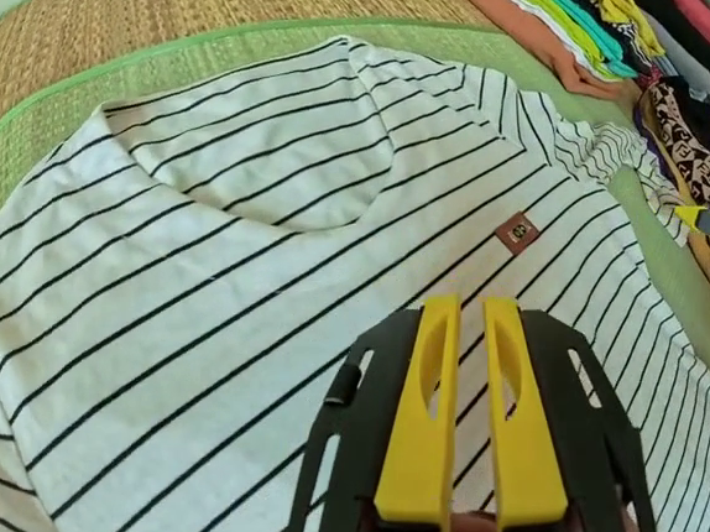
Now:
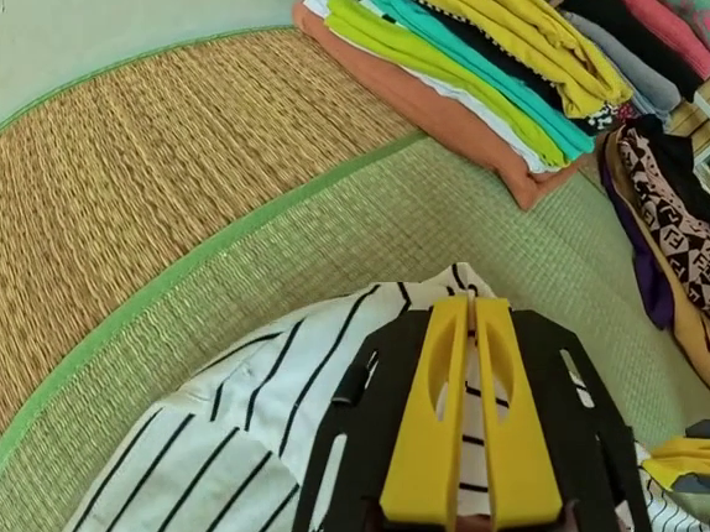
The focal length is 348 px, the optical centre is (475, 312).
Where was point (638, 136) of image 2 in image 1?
[666, 86]
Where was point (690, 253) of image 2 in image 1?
[695, 161]
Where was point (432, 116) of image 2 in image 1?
[512, 23]
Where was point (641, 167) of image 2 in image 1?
[664, 101]
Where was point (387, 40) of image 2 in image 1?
out of view
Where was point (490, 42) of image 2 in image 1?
out of view
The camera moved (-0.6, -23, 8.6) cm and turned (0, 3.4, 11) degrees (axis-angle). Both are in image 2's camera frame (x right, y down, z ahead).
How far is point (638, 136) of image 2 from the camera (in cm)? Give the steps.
In image 1: (666, 86)
Lens distortion: too large to triangulate
Depth ≈ 48.3 cm
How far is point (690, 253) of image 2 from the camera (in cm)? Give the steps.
In image 1: (695, 161)
Lens distortion: too large to triangulate
Depth ≈ 40.9 cm
